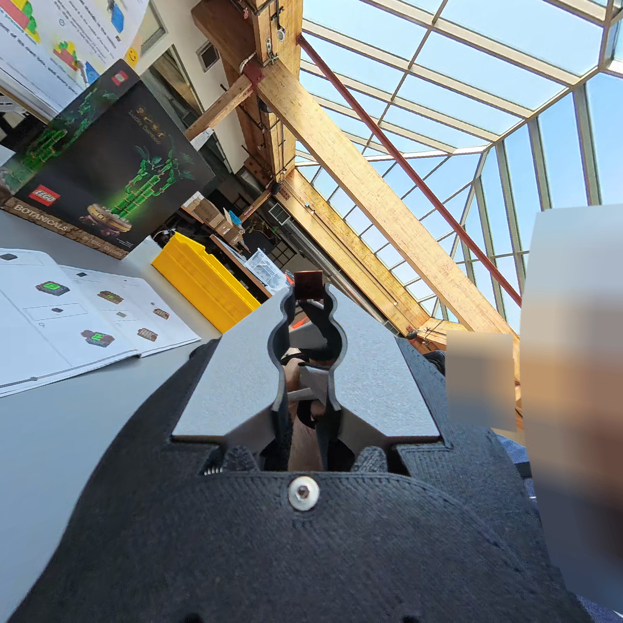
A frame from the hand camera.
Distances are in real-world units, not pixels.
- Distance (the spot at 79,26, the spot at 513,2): 5.452 metres
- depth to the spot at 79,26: 0.367 metres
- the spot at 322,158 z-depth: 4.415 metres
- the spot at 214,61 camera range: 4.975 metres
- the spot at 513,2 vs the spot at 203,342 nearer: the spot at 203,342
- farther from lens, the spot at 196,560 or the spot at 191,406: the spot at 191,406
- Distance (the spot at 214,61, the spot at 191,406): 7.092 metres
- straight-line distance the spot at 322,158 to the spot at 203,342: 4.703 metres
